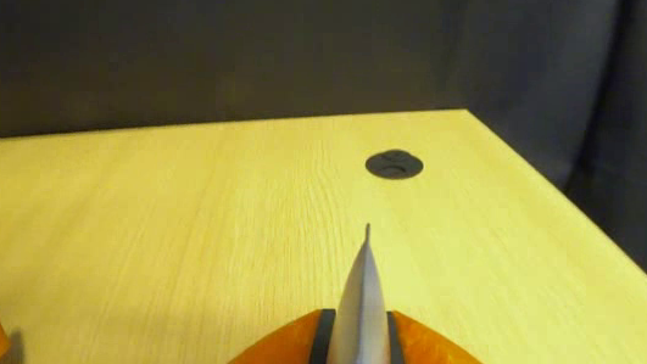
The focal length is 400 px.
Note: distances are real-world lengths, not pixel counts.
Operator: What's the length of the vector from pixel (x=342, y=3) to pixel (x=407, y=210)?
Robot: 10.3 inches.
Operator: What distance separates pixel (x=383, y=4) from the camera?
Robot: 15.4 inches.
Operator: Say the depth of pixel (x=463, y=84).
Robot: 18.9 inches.
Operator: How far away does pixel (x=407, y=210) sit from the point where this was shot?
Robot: 12.4 inches.
